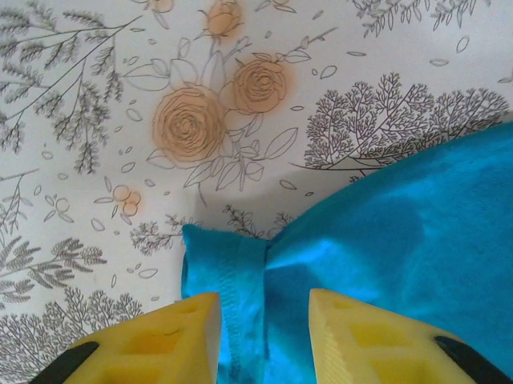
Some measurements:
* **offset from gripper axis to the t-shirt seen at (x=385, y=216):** 0.054 metres to the right; 0.002 metres up.
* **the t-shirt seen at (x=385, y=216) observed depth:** 0.138 metres.
